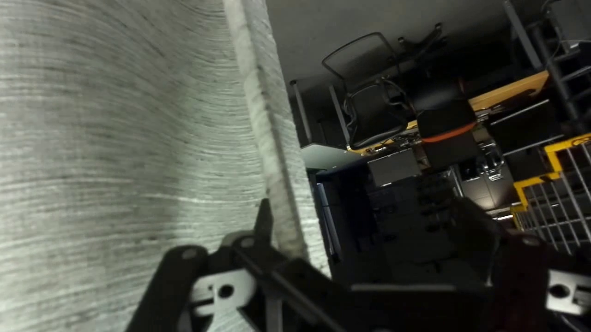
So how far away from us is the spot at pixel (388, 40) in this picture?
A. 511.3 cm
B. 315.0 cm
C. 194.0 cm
B
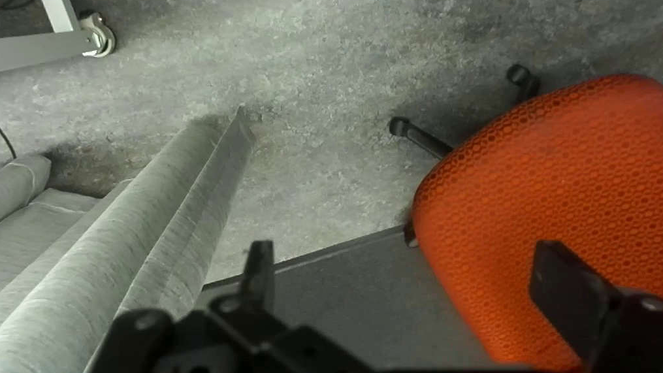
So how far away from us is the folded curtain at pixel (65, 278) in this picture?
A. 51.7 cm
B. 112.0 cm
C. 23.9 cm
A
